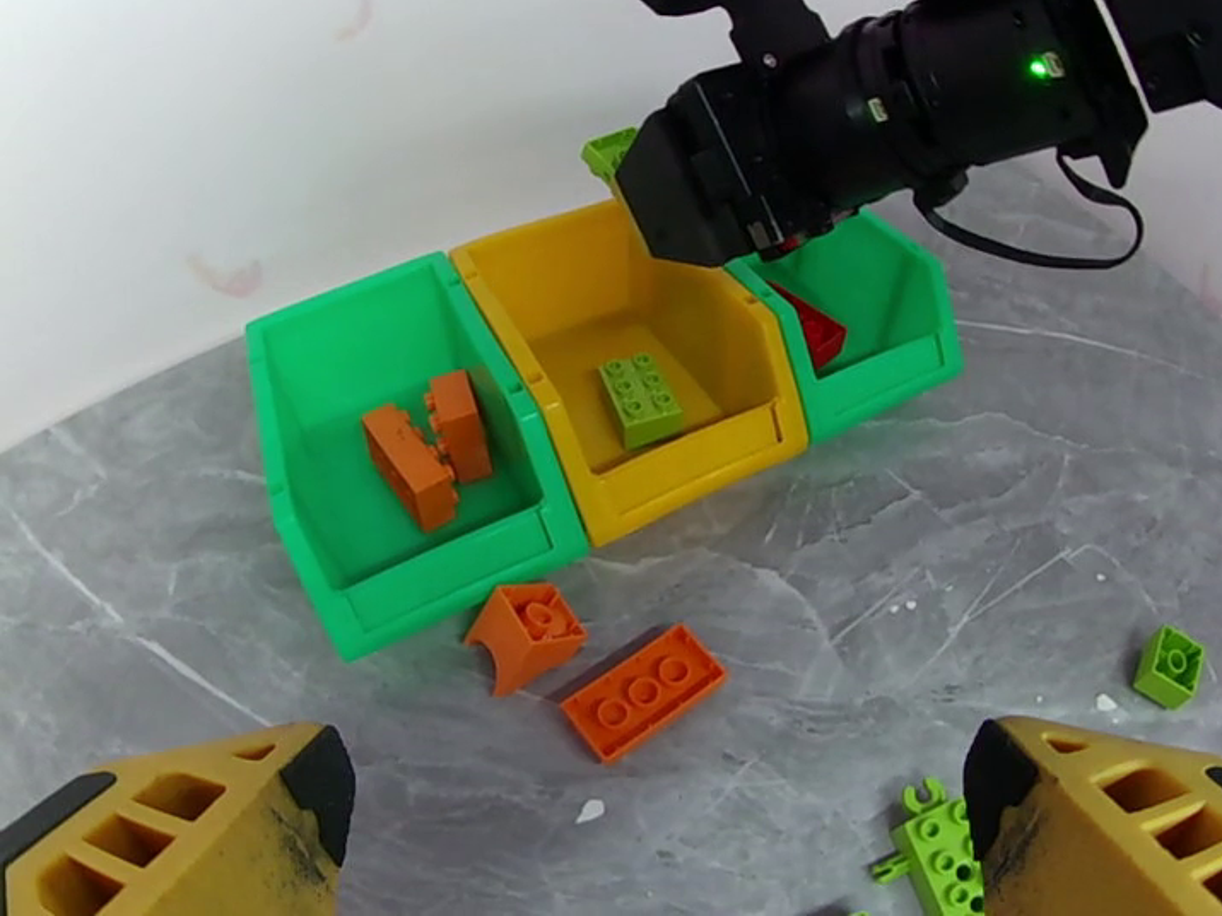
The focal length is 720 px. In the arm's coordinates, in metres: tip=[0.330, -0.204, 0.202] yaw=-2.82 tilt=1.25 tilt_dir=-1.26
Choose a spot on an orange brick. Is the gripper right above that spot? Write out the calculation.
Orange brick: at (672, 675)
Where the gripper would land: (651, 896)
Error right in the picture ≈ 0.009 m
Error up in the picture ≈ 0.097 m
Picture right, in the arm's axes = (cos(yaw), sin(yaw)) = (cos(-2.82), sin(-2.82)) = (-0.949, -0.316)
Picture up, in the arm's axes = (-sin(yaw), cos(yaw)) = (0.316, -0.949)
Move = error right × picture right + error up × picture up = 0.009 × (-0.949, -0.316) + 0.097 × (0.316, -0.949) = (0.022, -0.095) m
Target = tip + move = (0.330, -0.204) + (0.022, -0.095) = (0.352, -0.299) m
Length of the move = √(0.022² + (-0.095)²) = 0.098 m
Lined up (within 0.02 m)? 0.098 ≥ 0.02, so no
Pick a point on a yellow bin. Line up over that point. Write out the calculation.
Yellow bin: at (571, 293)
Where the gripper would land: (651, 896)
Error right in the picture ≈ -0.051 m
Error up in the picture ≈ 0.328 m
Picture right, in the arm's axes = (cos(yaw), sin(yaw)) = (cos(-2.82), sin(-2.82)) = (-0.949, -0.316)
Picture up, in the arm's axes = (-sin(yaw), cos(yaw)) = (0.316, -0.949)
Move = error right × picture right + error up × picture up = -0.051 × (-0.949, -0.316) + 0.328 × (0.316, -0.949) = (0.152, -0.295) m
Target = tip + move = (0.330, -0.204) + (0.152, -0.295) = (0.482, -0.499) m
Length of the move = √(0.152² + (-0.295)²) = 0.332 m
Lined up already (within 0.02 m)? 0.332 ≥ 0.02, so no
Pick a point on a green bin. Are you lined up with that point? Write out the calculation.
Green bin: at (368, 344)
Where the gripper would land: (651, 896)
Error right in the picture ≈ -0.160 m
Error up in the picture ≈ 0.263 m
Picture right, in the arm's axes = (cos(yaw), sin(yaw)) = (cos(-2.82), sin(-2.82)) = (-0.949, -0.316)
Picture up, in the arm's axes = (-sin(yaw), cos(yaw)) = (0.316, -0.949)
Move = error right × picture right + error up × picture up = -0.160 × (-0.949, -0.316) + 0.263 × (0.316, -0.949) = (0.235, -0.199) m
Target = tip + move = (0.330, -0.204) + (0.235, -0.199) = (0.565, -0.403) m
Length of the move = √(0.235² + (-0.199)²) = 0.308 m
Lined up (within 0.02 m)? 0.308 ≥ 0.02, so no
